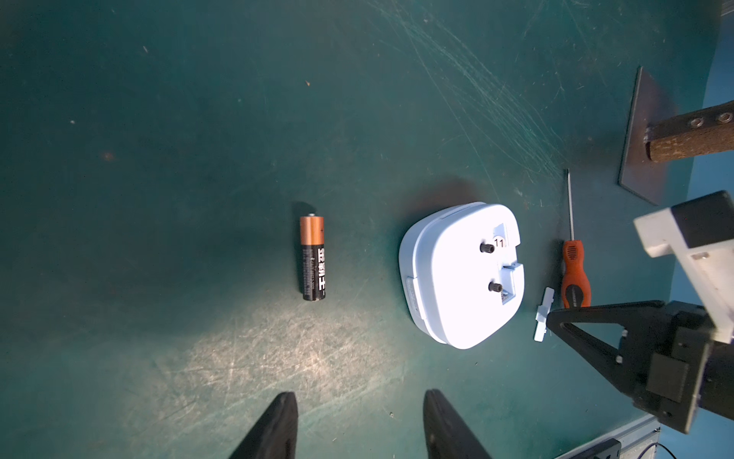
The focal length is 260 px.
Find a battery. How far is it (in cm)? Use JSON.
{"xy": [312, 223], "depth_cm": 15.3}
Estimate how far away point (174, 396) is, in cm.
13.9
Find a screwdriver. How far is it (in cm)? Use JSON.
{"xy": [574, 287], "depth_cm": 28.3}
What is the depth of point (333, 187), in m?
0.167
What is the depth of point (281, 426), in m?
0.078
